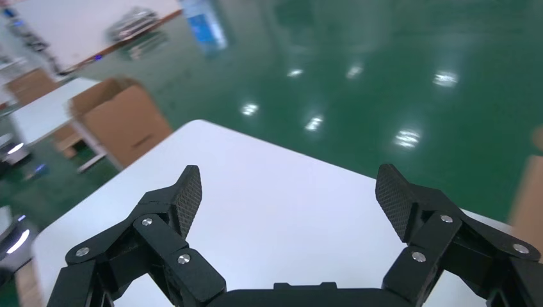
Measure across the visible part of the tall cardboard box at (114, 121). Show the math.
Real size ≈ 27.8 cm
Endpoints: (94, 136), (149, 95)
Size in pixels = √((149 − 94)² + (136 − 95)²) = 69 px
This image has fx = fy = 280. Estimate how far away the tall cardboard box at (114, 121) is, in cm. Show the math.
Distance = focal length × real size ÷ size in pixels = 280 × 27.8 ÷ 69 = 112.8 cm
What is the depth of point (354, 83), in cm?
209.8
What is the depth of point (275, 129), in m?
2.04
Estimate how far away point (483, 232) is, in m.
0.09
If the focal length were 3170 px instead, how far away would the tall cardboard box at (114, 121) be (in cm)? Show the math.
Distance = focal length × real size ÷ size in pixels = 3170 × 27.8 ÷ 69 = 1277.2 cm
